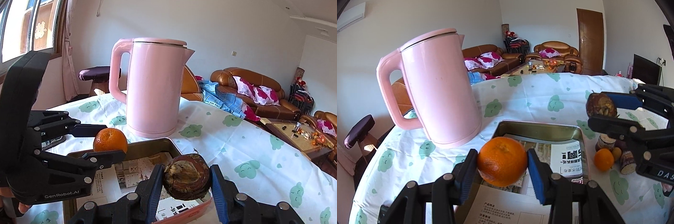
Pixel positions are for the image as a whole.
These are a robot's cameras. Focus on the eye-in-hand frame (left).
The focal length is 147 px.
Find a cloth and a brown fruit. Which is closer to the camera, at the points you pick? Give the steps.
Cloth: at (234, 138), depth: about 35.2 cm
Brown fruit: at (187, 176), depth: about 10.2 cm
Compare the depths: 10.2 < 35.2
Closer: brown fruit
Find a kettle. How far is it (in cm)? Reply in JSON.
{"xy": [153, 87], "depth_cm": 29.0}
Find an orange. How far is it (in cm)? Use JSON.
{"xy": [110, 140], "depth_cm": 15.9}
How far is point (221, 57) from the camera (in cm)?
244.6
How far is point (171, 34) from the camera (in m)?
1.99
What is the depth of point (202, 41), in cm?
219.0
